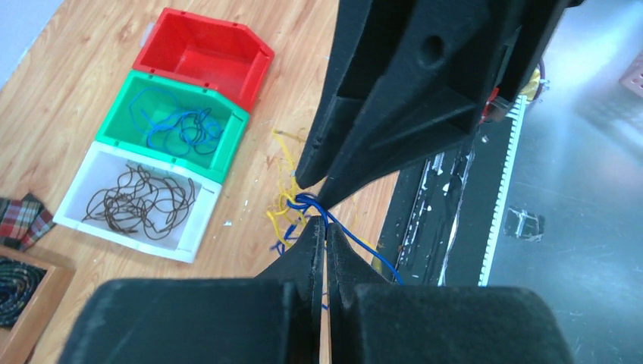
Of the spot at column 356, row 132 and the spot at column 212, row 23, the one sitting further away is the spot at column 212, row 23.
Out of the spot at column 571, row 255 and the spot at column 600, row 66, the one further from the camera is the spot at column 600, row 66.
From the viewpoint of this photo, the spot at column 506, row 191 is 50.8 centimeters away.
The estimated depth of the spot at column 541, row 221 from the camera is 49.5 centimeters.
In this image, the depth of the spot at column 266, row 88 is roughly 56.5 centimeters.
